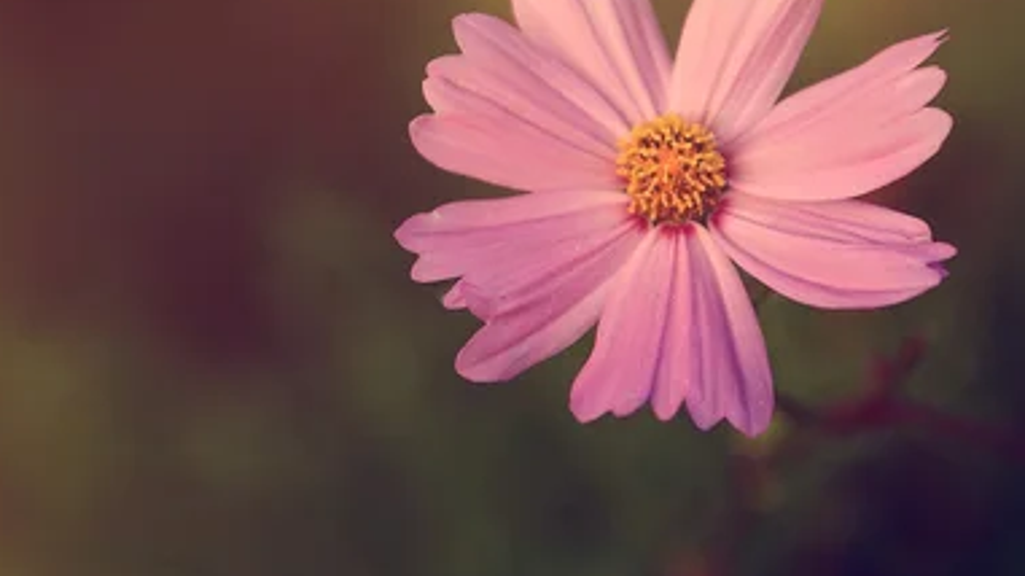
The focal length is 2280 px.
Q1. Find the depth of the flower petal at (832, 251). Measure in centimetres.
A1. 28.3 centimetres, roughly.

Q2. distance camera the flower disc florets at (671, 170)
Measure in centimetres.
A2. Somewhere near 30.1 centimetres.

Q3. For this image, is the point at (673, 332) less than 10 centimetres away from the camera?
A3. No

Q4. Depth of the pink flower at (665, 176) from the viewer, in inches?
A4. Maybe 11.8 inches.

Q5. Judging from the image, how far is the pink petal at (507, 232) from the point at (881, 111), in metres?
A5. Approximately 0.049 metres.

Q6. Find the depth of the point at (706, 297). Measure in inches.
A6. Somewhere near 11.5 inches.

